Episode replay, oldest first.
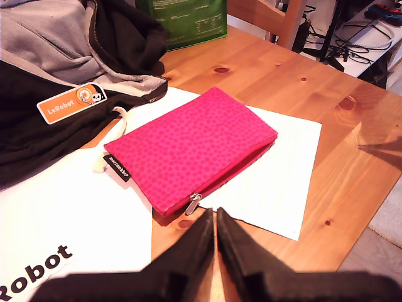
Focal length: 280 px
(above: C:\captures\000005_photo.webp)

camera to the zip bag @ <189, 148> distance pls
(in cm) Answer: 36.8 cm
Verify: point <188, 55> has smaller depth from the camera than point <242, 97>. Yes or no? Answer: no
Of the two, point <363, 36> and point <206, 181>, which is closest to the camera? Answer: point <206, 181>
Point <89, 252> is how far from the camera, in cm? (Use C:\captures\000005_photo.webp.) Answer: 30.9 cm
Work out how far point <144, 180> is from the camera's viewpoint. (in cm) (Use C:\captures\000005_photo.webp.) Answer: 34.1 cm
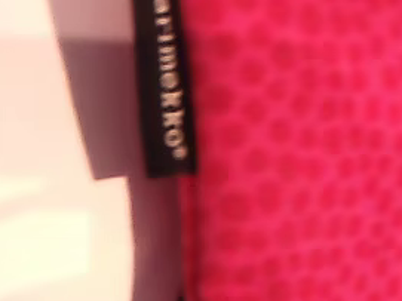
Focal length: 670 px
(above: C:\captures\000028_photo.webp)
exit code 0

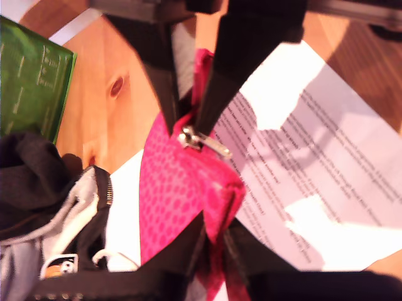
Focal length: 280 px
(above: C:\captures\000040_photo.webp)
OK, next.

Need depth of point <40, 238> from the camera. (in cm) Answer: 35.4 cm
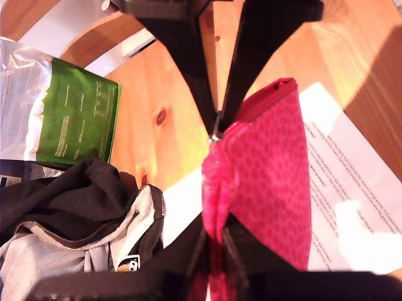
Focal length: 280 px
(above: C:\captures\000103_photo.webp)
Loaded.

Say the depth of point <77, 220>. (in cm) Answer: 43.0 cm
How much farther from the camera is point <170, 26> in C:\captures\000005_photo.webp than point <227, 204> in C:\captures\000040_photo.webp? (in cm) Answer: 46.5 cm
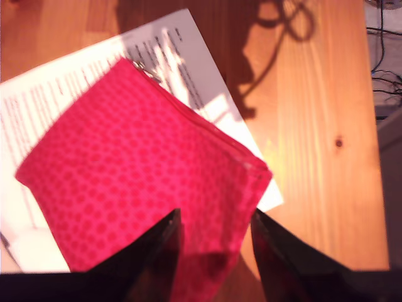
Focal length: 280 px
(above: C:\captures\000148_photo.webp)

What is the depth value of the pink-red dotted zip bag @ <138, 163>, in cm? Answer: 20.9 cm
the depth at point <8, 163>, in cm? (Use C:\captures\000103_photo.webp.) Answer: 48.8 cm
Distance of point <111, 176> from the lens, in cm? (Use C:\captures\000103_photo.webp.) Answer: 42.5 cm
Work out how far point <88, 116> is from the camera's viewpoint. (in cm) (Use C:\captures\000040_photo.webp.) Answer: 41.1 cm
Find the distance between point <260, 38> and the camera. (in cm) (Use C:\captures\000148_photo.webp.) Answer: 27.5 cm
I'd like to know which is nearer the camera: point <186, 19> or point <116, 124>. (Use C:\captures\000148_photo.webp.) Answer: point <116, 124>
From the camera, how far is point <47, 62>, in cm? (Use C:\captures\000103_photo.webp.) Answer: 44.3 cm
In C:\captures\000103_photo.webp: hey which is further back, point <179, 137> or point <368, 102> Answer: point <179, 137>
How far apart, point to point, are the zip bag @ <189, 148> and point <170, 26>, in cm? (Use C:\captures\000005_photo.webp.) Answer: 31.6 cm
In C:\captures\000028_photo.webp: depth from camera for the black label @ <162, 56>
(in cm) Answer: 14.3 cm
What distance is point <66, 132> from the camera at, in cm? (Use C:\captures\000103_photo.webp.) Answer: 45.4 cm
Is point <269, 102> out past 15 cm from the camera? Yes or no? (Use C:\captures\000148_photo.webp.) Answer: yes
